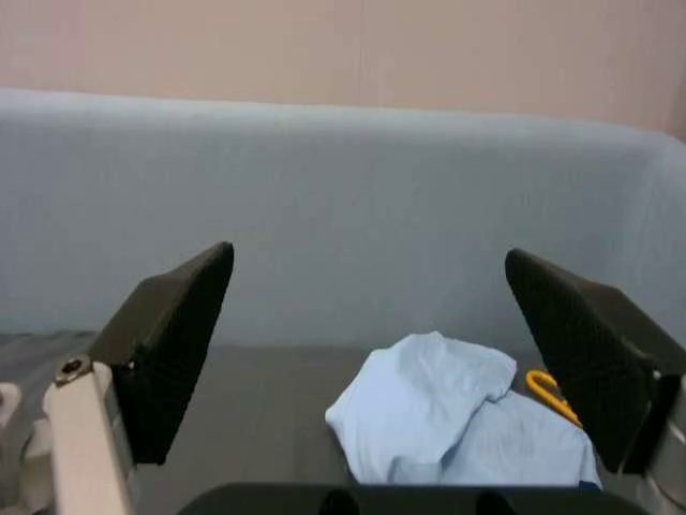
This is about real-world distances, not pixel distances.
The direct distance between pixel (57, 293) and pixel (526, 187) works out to 100.6 cm.
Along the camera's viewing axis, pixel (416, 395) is 42.6 cm out.
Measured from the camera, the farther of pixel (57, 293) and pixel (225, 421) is pixel (57, 293).
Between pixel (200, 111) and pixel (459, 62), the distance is 54.0 cm.
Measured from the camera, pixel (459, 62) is 73.9 cm away.
